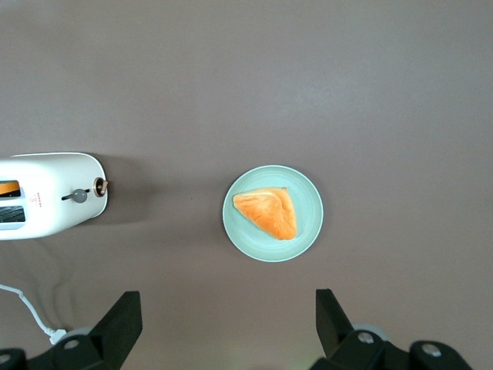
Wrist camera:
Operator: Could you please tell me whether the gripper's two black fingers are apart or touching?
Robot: Apart
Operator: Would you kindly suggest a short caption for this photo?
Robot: Toast and toaster seen from above
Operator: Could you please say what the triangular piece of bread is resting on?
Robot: The triangular piece of bread is on a light green round plate.
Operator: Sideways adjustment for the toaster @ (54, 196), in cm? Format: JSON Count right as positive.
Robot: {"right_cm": -30.1}
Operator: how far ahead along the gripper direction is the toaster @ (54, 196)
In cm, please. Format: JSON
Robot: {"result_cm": 31.0}
